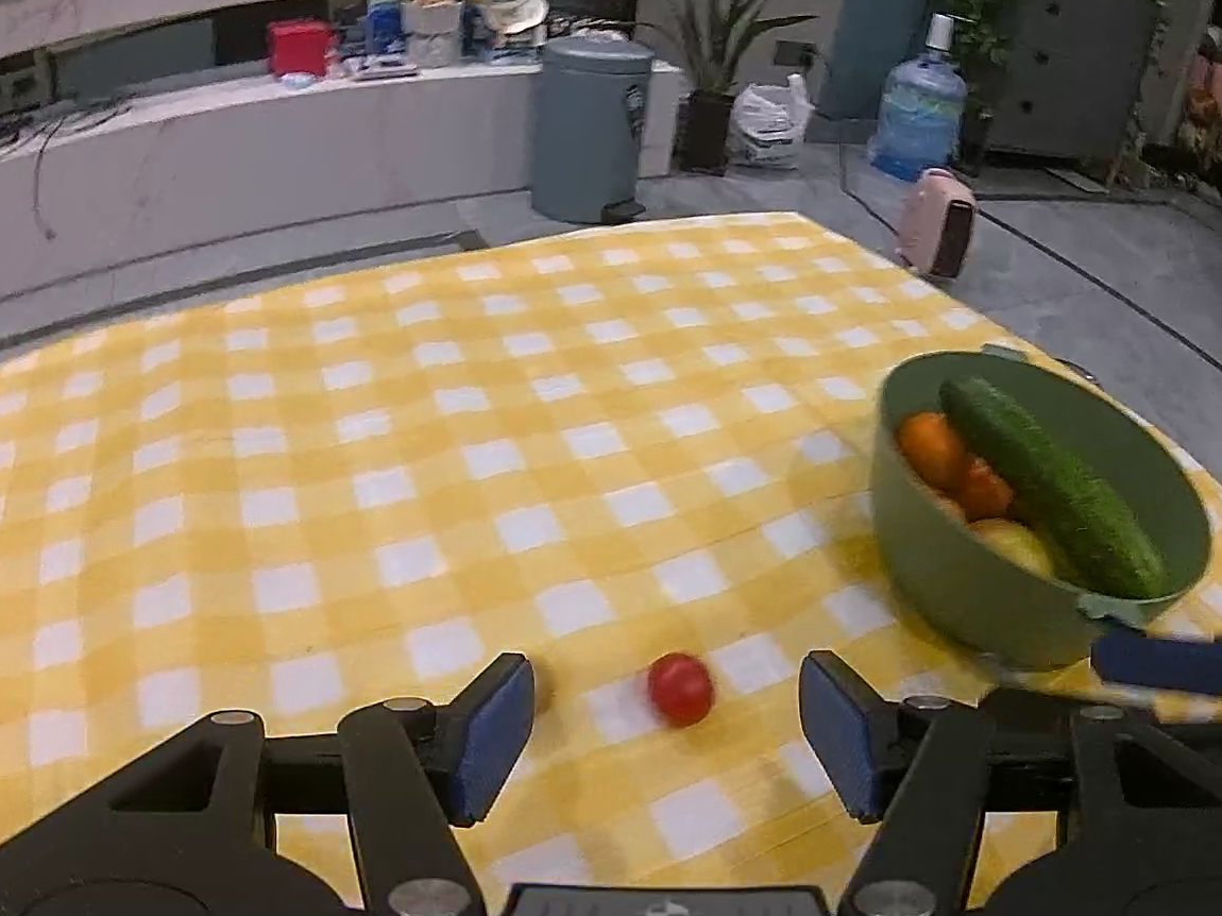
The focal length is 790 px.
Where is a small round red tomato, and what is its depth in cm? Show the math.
Position in the image: (681, 689)
Opposite edges: (666, 654), (693, 725)
Span in the image = √((693 − 666)² + (725 − 654)²) = 76 px
True span ≈ 3.2 cm
Distance = focal length × true span / span in the image = 790 × 3.2 / 76 = 33.3 cm
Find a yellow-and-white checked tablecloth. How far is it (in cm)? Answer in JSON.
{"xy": [344, 431], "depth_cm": 43.2}
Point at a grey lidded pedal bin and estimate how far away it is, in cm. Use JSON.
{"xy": [591, 129], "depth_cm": 160.2}
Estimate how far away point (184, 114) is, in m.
1.28
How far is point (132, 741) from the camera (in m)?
0.26
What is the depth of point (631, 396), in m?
0.50
